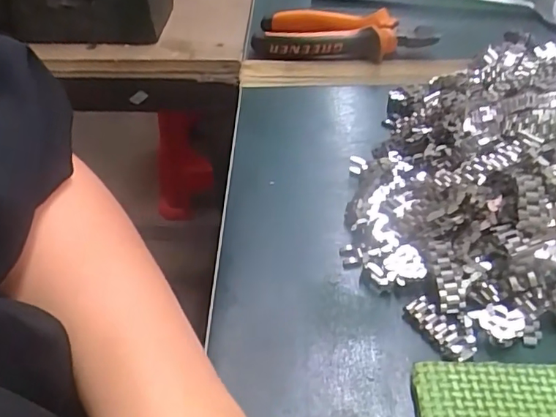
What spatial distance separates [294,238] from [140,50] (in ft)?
0.944

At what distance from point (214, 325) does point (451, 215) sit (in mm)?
136

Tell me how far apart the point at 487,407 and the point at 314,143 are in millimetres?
210

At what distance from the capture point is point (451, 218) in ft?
0.908

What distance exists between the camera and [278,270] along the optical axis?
0.292m

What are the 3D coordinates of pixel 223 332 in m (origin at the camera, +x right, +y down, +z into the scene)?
(-0.027, 0.062, 0.261)

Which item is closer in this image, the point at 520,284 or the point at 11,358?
the point at 11,358

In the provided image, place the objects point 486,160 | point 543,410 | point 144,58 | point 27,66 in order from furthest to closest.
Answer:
point 144,58 > point 486,160 > point 27,66 > point 543,410

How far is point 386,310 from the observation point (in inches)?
10.76

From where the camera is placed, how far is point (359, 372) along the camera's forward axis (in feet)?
0.813

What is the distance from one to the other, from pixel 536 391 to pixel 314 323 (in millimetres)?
104

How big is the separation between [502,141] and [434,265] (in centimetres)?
9.8

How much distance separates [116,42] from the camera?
0.504 m

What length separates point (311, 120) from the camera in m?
0.391

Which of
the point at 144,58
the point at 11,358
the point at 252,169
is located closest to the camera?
the point at 11,358

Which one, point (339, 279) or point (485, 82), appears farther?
point (485, 82)

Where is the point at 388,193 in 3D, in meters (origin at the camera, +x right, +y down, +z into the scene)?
(0.067, -0.009, 0.317)

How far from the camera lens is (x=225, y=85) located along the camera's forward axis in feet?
1.577

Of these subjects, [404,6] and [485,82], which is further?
[404,6]

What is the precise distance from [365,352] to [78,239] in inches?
5.69

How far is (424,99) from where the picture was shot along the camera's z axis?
0.380 metres

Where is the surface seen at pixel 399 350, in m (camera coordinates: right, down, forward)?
(0.059, 0.069, 0.257)

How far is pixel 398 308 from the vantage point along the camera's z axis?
10.74 inches
